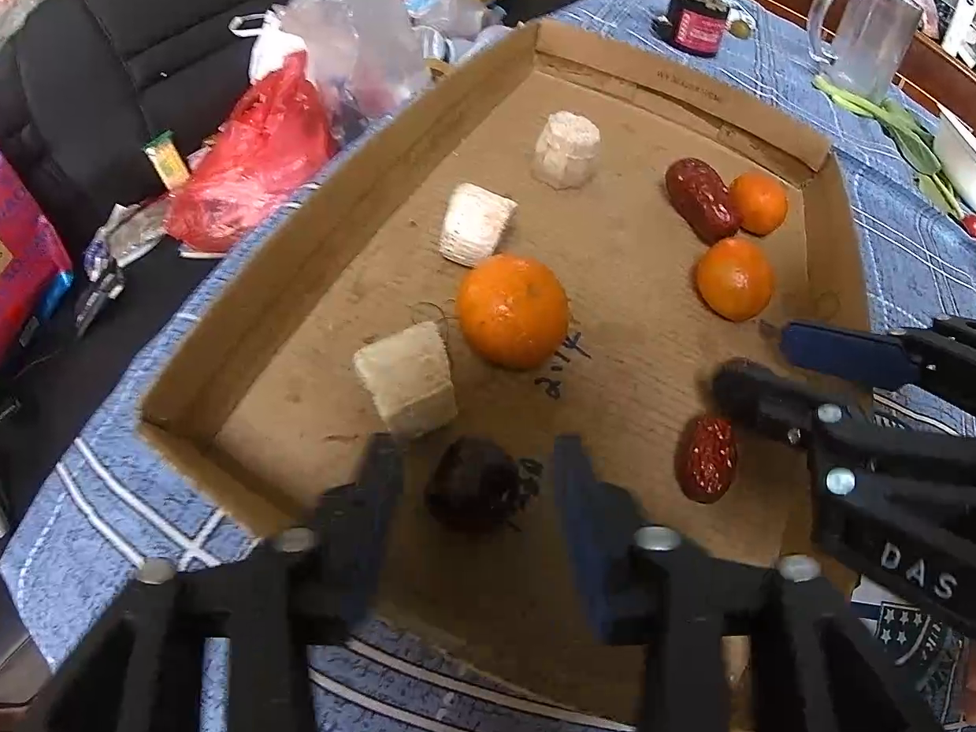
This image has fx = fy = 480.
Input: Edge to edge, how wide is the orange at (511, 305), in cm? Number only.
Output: 3.3
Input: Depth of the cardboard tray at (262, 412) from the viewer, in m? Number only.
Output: 0.146
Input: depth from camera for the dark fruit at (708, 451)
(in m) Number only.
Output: 0.136
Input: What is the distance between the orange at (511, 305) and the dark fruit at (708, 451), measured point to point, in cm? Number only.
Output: 7.8
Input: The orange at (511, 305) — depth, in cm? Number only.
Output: 14.0
